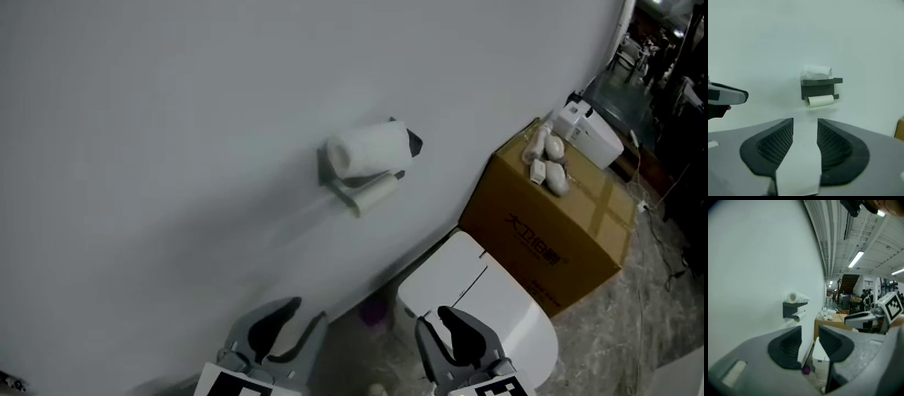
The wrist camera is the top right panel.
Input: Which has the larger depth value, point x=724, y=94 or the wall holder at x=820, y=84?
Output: the wall holder at x=820, y=84
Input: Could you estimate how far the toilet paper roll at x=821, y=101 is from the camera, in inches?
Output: 13.5 in
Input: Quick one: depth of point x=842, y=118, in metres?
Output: 0.428 m
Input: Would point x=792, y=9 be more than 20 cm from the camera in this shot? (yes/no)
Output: yes
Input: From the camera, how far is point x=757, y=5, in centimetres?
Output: 25.5 cm
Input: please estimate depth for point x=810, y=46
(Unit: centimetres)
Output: 34.2 cm
